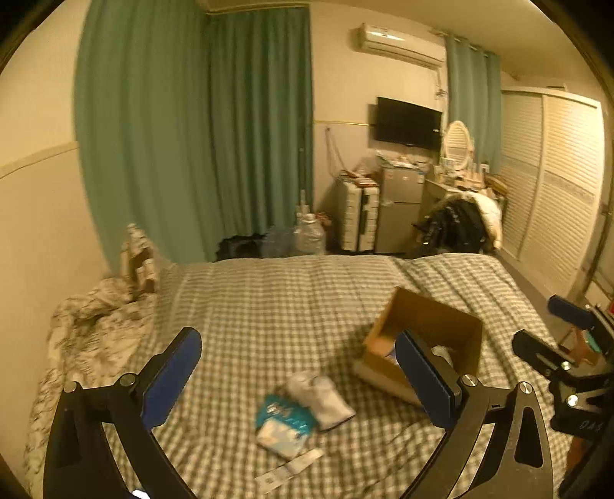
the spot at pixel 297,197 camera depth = 223 cm
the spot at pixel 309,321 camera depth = 53 cm
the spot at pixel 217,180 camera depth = 205 cm
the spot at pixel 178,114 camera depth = 114 cm
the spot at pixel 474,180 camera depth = 187 cm
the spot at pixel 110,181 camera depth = 67 cm
